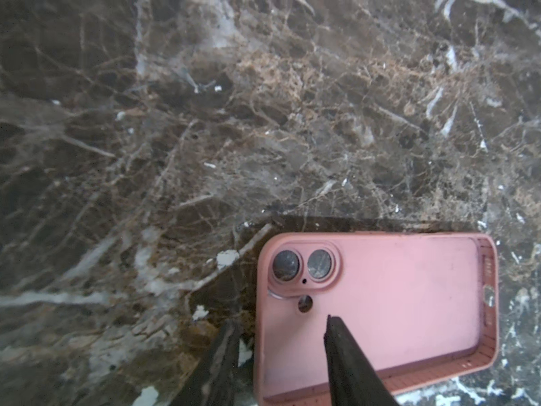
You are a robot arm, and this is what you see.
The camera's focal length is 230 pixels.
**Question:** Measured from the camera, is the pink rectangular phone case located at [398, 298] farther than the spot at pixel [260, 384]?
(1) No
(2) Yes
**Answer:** (2)

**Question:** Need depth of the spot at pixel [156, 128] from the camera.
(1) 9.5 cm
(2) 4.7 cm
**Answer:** (1)

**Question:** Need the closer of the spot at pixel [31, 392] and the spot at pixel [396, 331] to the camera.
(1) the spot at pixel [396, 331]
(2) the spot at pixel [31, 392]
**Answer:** (2)

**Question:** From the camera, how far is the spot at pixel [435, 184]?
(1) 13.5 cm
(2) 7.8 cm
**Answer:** (1)

